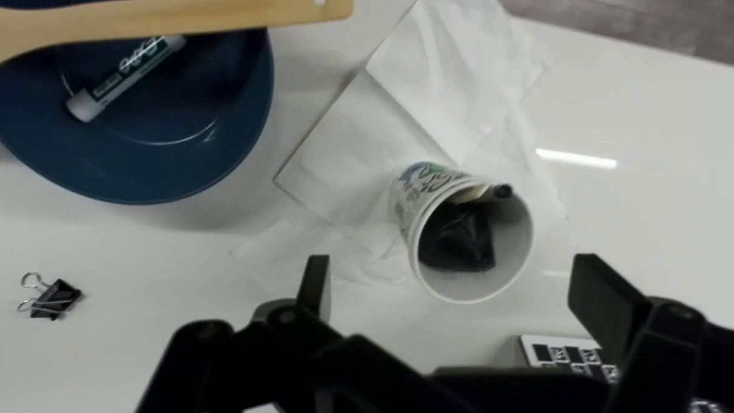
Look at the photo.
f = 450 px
Depth reading at the blue bowl at pixel (151, 175)? Give it in mm.
~327 mm.
Is the gap between the camera and the binder clip at pixel (54, 299) smaller than 600 mm?
Yes.
How far off is the white marker at pixel (126, 76) from whoever took this picture? Give it in mm.
~316 mm.
